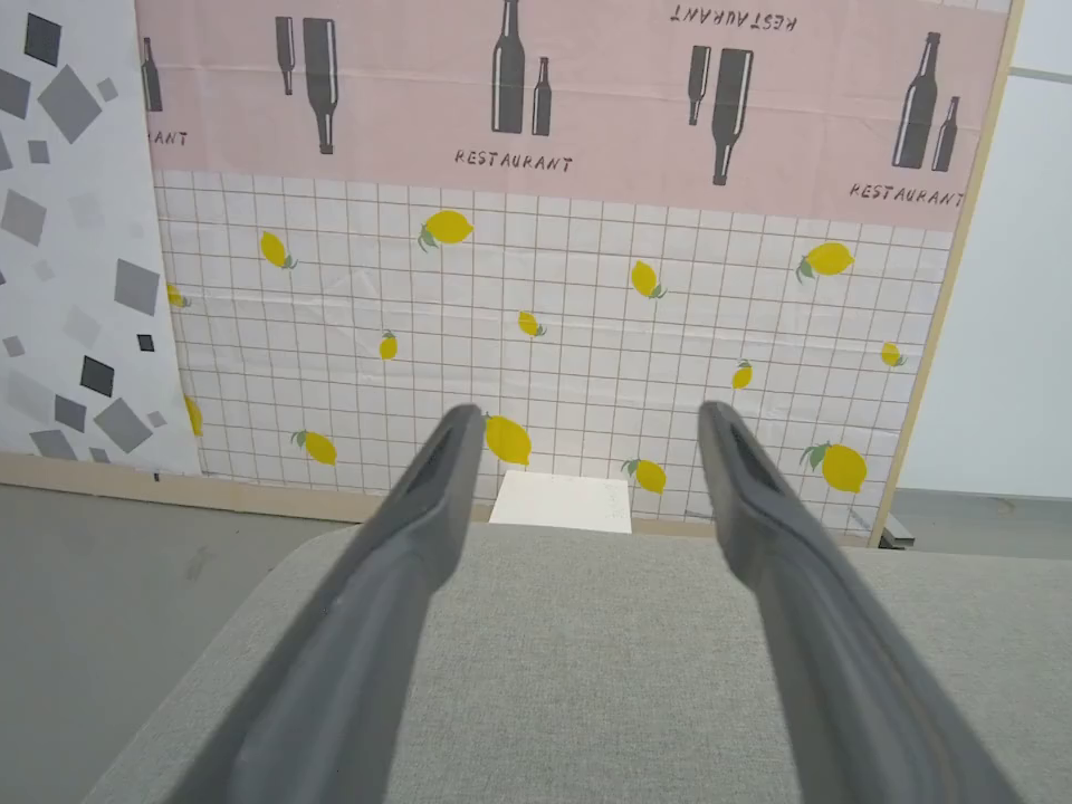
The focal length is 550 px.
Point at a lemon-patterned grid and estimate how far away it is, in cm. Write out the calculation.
Position in the image: (601, 383)
Edges: (174, 318), (911, 384)
Size in pixels = sqrt((911 - 174)^2 + (384 - 318)^2) = 740 px
True size ≈ 126.3 cm
Depth = focal length * true size / size in pixels = 550 * 126.3 / 740 = 93.9 cm
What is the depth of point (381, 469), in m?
1.02
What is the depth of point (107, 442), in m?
1.04
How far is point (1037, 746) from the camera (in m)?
0.28
